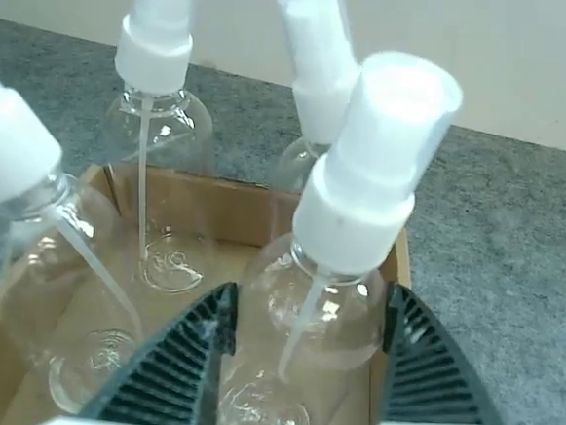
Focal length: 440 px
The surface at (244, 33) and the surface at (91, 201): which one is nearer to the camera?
the surface at (91, 201)

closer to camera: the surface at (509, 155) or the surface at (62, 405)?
the surface at (62, 405)

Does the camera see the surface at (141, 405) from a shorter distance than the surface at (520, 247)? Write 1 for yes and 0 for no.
1

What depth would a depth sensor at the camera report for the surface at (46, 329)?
0.137 metres

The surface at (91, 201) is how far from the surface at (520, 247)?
0.238 metres

